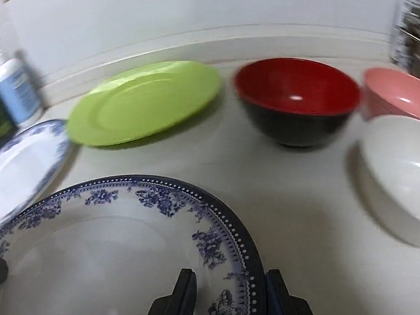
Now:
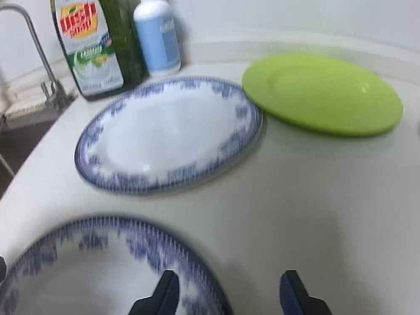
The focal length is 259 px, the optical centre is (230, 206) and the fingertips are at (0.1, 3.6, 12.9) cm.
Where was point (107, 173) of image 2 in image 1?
out of view
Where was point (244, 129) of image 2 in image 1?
[57, 163]
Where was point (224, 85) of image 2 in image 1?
[59, 124]
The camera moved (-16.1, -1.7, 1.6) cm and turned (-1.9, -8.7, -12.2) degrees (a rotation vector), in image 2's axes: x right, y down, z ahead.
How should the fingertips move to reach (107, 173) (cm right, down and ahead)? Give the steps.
Match in image 1: out of view, so can't triangulate
Estimated depth ≈ 23.7 cm
Right of the camera ≈ -12.3 cm
Down from the camera ≈ -3.3 cm
Offset = (right, down, depth) - fingertips = (-12.3, -3.3, 23.7) - (0.1, 3.6, 12.9) = (-12.4, -6.9, 10.8) cm
Is that point where the fingertips would close? no
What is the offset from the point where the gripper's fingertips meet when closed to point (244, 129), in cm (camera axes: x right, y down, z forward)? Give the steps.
Match in image 1: (57, 163)
Lens distortion: too large to triangulate
Estimated depth ≈ 25.6 cm
Right of the camera ≈ 1.4 cm
Down from the camera ≈ -7.9 cm
Offset = (right, down, depth) - fingertips = (1.4, -7.9, 25.6) - (0.1, 3.6, 12.9) = (1.3, -11.5, 12.7) cm
Is that point where the fingertips would close? no
